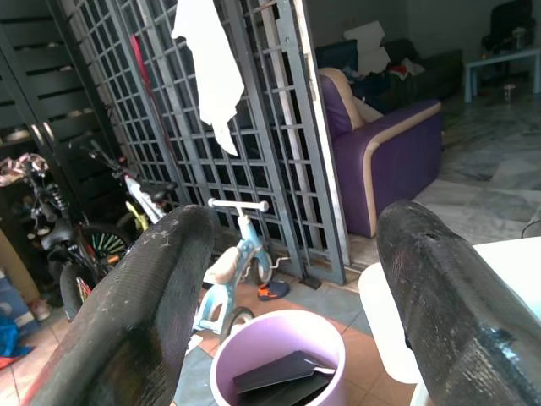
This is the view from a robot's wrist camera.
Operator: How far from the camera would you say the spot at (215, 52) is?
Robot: 1.18 m, roughly.
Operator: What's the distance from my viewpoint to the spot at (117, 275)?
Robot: 0.07 m.
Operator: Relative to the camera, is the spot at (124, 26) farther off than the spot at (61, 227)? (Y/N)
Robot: Y
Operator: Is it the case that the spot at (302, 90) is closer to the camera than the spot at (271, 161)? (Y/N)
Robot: Y
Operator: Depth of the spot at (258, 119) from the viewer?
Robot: Maybe 1.32 m.
